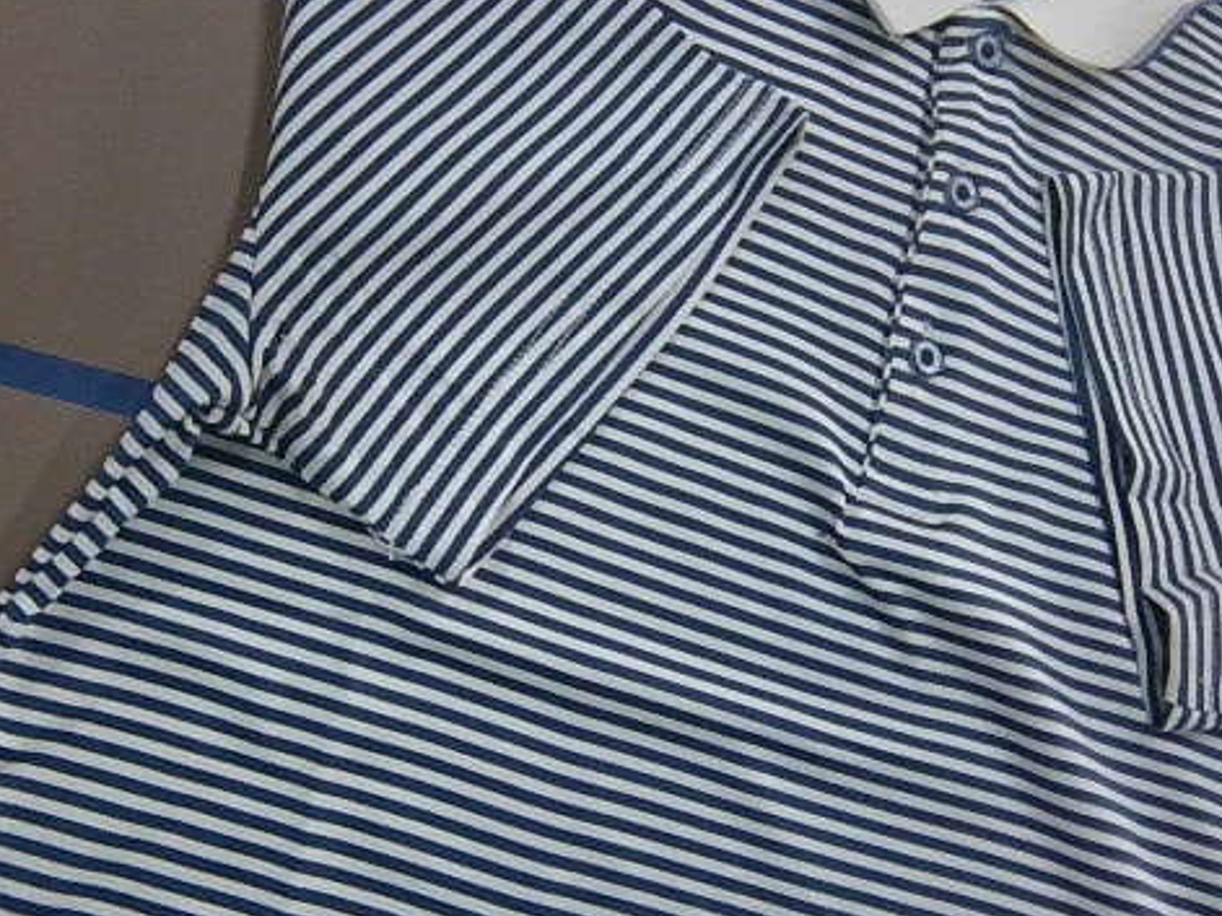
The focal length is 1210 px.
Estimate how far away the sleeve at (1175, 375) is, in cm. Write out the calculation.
True span ≈ 17.0 cm
Edges: (1175, 172), (1175, 727)
Span in pixels = 727 − 172 = 555 px
Depth = focal length × true span / span in pixels = 1210 × 17.0 / 555 = 37.1 cm
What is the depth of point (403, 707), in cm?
29.8
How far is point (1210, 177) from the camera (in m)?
0.380
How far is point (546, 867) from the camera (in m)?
0.300
